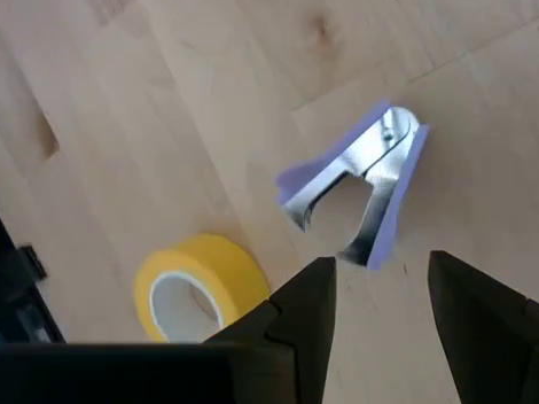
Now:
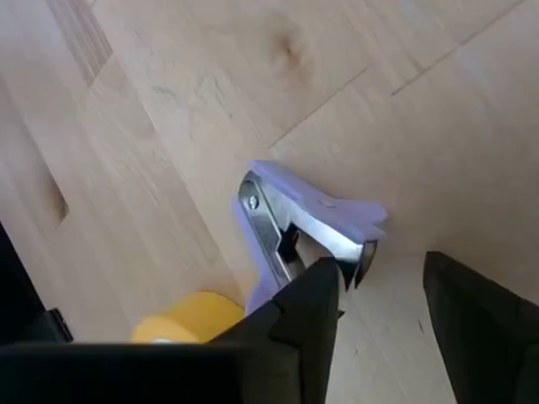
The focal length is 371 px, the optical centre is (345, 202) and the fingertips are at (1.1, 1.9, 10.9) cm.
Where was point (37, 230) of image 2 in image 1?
[14, 164]
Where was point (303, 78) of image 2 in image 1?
[333, 55]
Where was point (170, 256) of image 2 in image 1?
[174, 199]
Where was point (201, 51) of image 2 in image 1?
[234, 15]
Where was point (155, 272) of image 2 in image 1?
[155, 214]
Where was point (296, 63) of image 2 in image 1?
[328, 42]
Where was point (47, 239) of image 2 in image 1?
[27, 173]
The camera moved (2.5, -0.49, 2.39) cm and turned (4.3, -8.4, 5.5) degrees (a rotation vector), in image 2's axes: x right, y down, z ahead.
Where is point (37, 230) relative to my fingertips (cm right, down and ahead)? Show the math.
Match in image 1: (14, 164)
Lens distortion: small
With the camera's turn undone = (14, 164) rotated by (-4.3, 8.4, -5.5) degrees = (101, 221)
Parallax in x = 101 - 37 = 64 px
Pixels from centre = 101 - 345 = -244 px
Depth = (focal length · move right - pixels from centre · move ahead) / parallax = (371 · 2.5 - (-244) · 2.39) / 64 = (927.5 - (-583.16)) / 64 = 1510.66 / 64 = 23.6 cm
Right of the camera ≈ -19.9 cm
Down from the camera ≈ 1.8 cm
From the fingertips = (right, down, depth) - fingertips = (-19.9, 1.8, 23.6) - (1.1, 1.9, 10.9) = (-21.0, -0.1, 12.7) cm
Is that point where the fingertips would close? no
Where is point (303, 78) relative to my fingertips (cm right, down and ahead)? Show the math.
Match in image 1: (333, 55)
Lens distortion: small
With the camera's turn undone = (333, 55) rotated by (-4.3, 8.4, -5.5) degrees = (375, 85)
Parallax in x = 375 - 303 = 72 px
Pixels from centre = 375 - 345 = 30 px
Depth = (focal length · move right - pixels from centre · move ahead) / parallax = (371 · 2.5 - 30 · 2.39) / 72 = (927.5 - 71.7) / 72 = 855.8 / 72 = 11.9 cm
Right of the camera = (x - centre x) · depth / focal length = (303 - 345) · 11.9 / 371 = -1.3 cm
Down from the camera = (y - centre y) · depth / focal length = (78 - 202) · 11.9 / 371 = -4.0 cm
From the fingertips = (right, down, depth) - fingertips = (-1.3, -4.0, 11.9) - (1.1, 1.9, 10.9) = (-2.4, -5.9, 1.0) cm
Is that point where the fingertips would close? no
